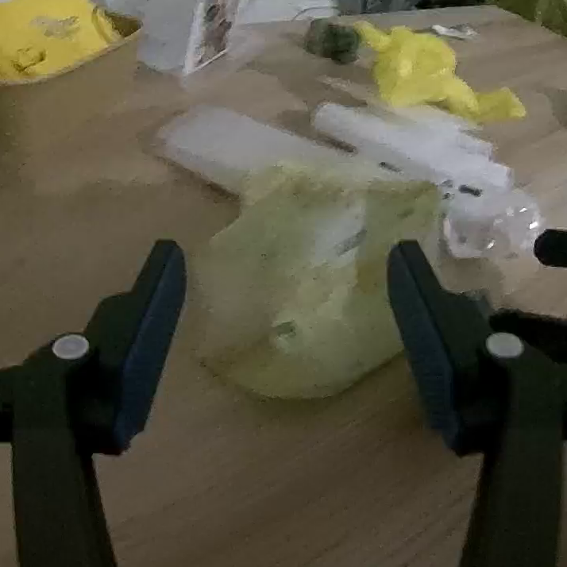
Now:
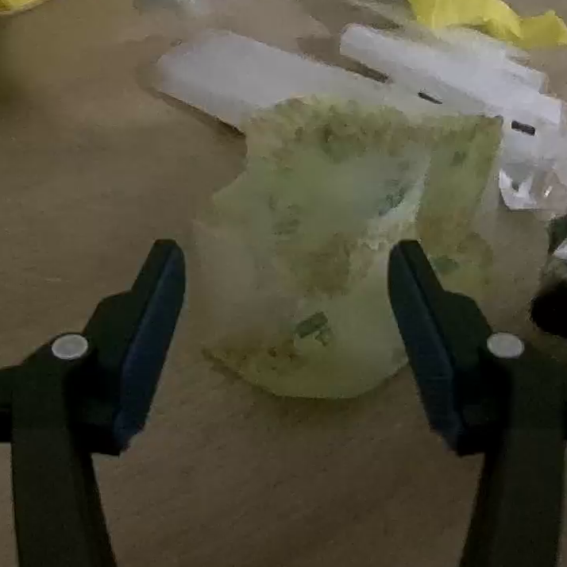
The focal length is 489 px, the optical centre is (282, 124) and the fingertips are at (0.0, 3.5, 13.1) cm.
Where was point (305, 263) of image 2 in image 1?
[278, 283]
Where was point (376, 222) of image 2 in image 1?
[337, 259]
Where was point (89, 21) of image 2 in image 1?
[98, 89]
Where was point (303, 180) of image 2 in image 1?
[280, 226]
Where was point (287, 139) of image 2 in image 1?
[267, 193]
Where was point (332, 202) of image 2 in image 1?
[302, 242]
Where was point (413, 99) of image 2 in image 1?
[374, 167]
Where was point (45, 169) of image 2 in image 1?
[61, 216]
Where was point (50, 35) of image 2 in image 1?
[65, 100]
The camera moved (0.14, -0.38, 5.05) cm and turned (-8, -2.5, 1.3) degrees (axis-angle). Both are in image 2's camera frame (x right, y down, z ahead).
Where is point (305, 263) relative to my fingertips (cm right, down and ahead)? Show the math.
In image 1: (278, 283)
Lens distortion: small
Corrected for the turn = (278, 283) rotated by (8, 2.5, -1.3) degrees = (302, 210)
Disparity in y = 210 - 263 = -53 px
Pixels from centre = 210 - 124 = 86 px
Depth = (focal length * move down - pixels from centre * move ahead) / disparity = (489 * (-0.38) - 86 * 5.05) / (-53) = (-185.82 - 434.3) / (-53) = -620.12 / (-53) = 11.7 cm
Right of the camera = (x - centre x) * depth / focal length = (305 - 282) * 11.7 / 489 = 0.6 cm
Down from the camera = (y - centre y) * depth / focal length = (263 - 124) * 11.7 / 489 = 3.3 cm
From the fingertips = (right, down, depth) - fingertips = (0.6, 3.3, 11.7) - (0.0, 3.5, 13.1) = (0.6, -0.2, -1.4) cm
Between the fingers? yes
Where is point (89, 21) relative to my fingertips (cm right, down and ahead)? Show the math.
In image 1: (98, 89)
Lens distortion: too large to triangulate
Depth by eye ~ 28.8 cm
Right of the camera ~ -12.3 cm
Down from the camera ~ -6.6 cm
From the fingertips = (right, down, depth) - fingertips = (-12.3, -6.6, 28.8) - (0.0, 3.5, 13.1) = (-12.3, -10.1, 15.7) cm
Between the fingers? no
